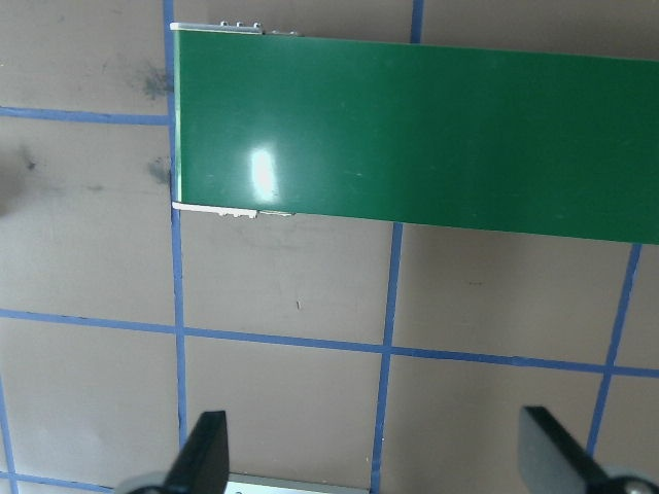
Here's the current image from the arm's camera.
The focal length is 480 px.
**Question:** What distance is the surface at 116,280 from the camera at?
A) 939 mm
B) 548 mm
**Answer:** B) 548 mm

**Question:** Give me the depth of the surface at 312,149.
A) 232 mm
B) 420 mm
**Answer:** B) 420 mm

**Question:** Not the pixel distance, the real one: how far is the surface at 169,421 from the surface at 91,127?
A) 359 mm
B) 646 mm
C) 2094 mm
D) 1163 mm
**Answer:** A) 359 mm

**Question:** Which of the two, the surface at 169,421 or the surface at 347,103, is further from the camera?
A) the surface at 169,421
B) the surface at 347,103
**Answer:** A) the surface at 169,421

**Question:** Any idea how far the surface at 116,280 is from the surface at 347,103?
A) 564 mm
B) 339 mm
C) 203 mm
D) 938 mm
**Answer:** B) 339 mm

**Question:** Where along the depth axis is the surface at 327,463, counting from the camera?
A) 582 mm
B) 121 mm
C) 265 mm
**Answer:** A) 582 mm

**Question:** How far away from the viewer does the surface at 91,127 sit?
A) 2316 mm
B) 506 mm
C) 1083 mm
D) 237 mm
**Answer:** B) 506 mm

